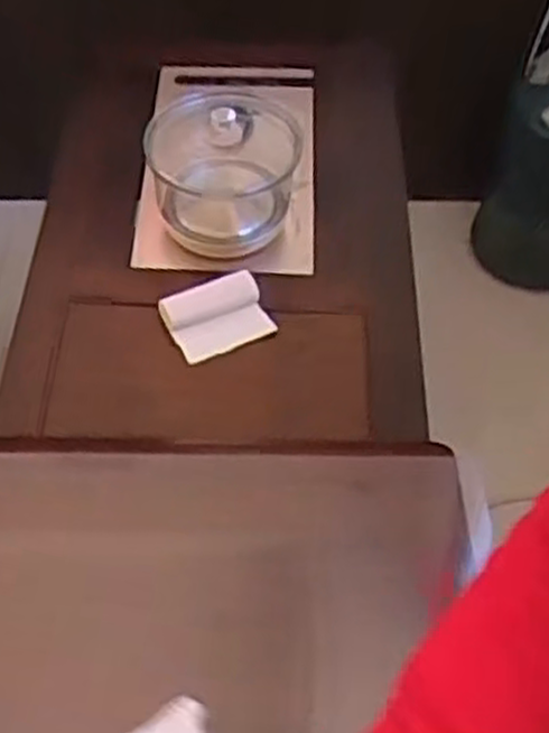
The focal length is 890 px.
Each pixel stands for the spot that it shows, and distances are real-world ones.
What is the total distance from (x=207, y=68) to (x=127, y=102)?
0.378 feet

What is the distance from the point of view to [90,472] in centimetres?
69.3

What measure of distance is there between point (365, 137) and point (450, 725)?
0.808m

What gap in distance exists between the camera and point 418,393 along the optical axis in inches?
35.28

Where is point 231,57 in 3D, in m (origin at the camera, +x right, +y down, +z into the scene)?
(-0.058, -0.401, 1.184)

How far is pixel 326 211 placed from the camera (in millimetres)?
1047

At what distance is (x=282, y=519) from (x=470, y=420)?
4.779ft

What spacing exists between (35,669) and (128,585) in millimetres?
90

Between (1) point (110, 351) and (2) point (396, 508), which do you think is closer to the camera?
(2) point (396, 508)

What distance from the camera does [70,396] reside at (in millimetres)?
825

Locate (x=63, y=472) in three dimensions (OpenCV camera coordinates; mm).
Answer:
(-169, 84, 692)

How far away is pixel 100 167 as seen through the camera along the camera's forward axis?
1.210 m

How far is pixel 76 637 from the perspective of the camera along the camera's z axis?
0.627 meters

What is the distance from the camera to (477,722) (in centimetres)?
41.8

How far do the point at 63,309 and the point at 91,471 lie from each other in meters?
0.268

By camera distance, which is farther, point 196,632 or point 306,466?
point 306,466

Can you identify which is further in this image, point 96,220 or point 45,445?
point 96,220

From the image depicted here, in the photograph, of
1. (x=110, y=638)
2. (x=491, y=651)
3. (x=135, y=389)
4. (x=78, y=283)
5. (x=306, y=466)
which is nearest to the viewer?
(x=491, y=651)

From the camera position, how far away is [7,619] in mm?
626

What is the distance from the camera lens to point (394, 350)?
0.926m

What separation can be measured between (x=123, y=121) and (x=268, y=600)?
2.504ft

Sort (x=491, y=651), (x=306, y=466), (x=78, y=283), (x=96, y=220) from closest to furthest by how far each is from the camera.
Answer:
(x=491, y=651), (x=306, y=466), (x=78, y=283), (x=96, y=220)

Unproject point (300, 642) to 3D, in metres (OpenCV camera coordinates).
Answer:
(0.019, 0.200, 0.635)
